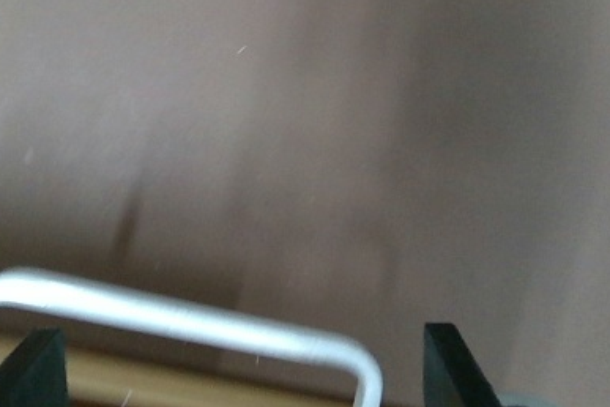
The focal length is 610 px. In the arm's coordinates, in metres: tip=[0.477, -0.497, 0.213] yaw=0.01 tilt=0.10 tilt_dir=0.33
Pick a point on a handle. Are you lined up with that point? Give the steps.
Handle: at (169, 319)
Where the gripper would land: (235, 197)
Gap right in the picture ~ -0.035 m
Gap up in the picture ~ -0.046 m
Picture right, in the arm's axes = (cos(yaw), sin(yaw)) = (cos(0.01), sin(0.01)) = (1.000, 0.010)
Picture up, in the arm's axes = (-sin(yaw), cos(yaw)) = (-0.010, 1.000)
Move = gap right * picture right + gap up * picture up = -0.035 * (1.000, 0.010) + (-0.046) * (-0.010, 1.000) = (-0.035, -0.046) m
Goal = tip + move = (0.477, -0.497) + (-0.035, -0.046) = (0.442, -0.543) m
Length of the move = sqrt((-0.035)**2 + (-0.046)**2) = 0.058 m
Lined up (within 0.02 m)? 0.058 >= 0.02, so no
